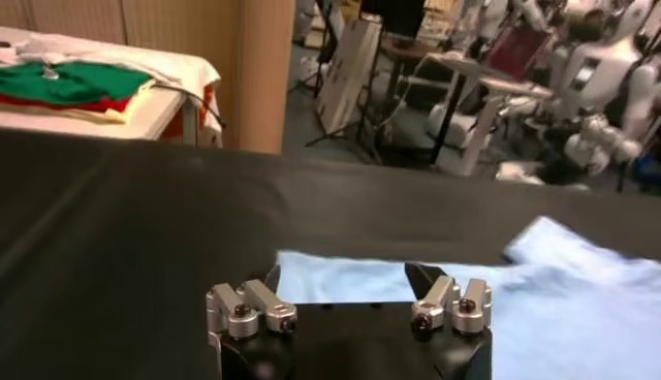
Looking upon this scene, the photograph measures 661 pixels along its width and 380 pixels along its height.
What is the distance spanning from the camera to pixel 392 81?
85.44 inches

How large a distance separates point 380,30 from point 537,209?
1.837m

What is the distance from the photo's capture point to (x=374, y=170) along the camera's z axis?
58.3cm

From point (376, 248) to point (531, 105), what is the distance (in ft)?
6.611

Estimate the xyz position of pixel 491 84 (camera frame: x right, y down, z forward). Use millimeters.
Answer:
(712, -477, 1503)

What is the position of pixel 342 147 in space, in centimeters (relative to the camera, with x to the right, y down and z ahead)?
(8.3, -32.9, 253.4)

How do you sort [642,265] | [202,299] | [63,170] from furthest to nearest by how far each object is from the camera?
[642,265] > [63,170] > [202,299]

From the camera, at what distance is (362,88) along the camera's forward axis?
7.236ft

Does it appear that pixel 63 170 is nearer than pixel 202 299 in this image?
No

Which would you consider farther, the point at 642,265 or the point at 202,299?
the point at 642,265

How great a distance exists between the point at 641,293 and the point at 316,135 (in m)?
2.363

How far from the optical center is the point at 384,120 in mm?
2262

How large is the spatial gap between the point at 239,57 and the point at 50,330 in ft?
5.496

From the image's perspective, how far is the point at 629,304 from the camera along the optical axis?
409mm

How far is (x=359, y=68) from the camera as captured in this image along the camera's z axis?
233.5 centimetres

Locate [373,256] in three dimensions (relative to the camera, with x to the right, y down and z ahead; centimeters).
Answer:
(5.0, 7.7, 40.3)

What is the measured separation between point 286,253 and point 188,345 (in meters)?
0.134

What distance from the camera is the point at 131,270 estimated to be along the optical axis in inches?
12.75

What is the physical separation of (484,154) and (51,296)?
317.8cm

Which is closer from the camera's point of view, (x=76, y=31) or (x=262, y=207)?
(x=262, y=207)

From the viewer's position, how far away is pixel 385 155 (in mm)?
2534

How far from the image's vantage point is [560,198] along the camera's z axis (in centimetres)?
62.5

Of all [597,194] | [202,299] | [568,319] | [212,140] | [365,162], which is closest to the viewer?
[202,299]
